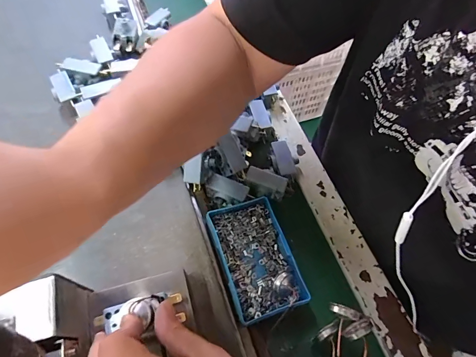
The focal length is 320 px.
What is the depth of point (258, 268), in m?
0.314
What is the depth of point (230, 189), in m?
0.349
